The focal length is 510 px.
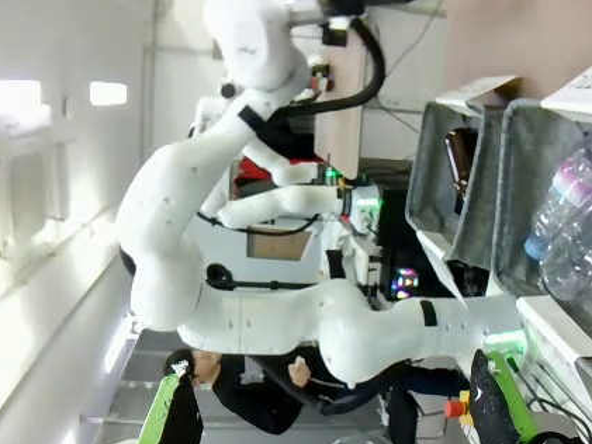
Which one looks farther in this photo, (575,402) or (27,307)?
(27,307)

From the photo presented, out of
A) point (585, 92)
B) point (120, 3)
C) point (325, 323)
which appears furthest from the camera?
point (120, 3)

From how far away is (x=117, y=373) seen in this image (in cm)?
408.4

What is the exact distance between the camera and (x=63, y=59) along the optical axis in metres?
3.271

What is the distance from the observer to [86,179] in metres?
3.737

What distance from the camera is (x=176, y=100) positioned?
212.76 inches

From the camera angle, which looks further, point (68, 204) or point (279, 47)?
point (68, 204)

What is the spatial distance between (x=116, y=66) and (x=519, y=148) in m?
4.523

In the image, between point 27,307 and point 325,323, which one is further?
point 27,307

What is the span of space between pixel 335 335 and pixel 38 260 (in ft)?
8.690

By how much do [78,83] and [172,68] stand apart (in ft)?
6.264

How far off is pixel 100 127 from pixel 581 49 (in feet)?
13.433

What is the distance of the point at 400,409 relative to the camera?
2358 mm

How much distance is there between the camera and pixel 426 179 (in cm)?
84.1

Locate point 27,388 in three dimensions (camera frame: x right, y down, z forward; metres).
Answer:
(-1.549, 0.925, 2.538)

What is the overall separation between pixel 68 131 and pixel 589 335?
3600 mm

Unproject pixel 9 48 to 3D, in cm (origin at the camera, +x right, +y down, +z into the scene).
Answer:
(-164.7, -101.5, 250.4)

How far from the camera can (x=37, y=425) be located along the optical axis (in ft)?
8.453

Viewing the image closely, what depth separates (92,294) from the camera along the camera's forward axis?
12.253 ft

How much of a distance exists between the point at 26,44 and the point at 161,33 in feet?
8.976

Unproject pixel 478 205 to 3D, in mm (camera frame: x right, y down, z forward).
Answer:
(218, -21, 584)

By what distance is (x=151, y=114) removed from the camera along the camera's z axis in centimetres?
543.6

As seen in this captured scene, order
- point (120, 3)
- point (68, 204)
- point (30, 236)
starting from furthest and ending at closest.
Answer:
1. point (120, 3)
2. point (68, 204)
3. point (30, 236)
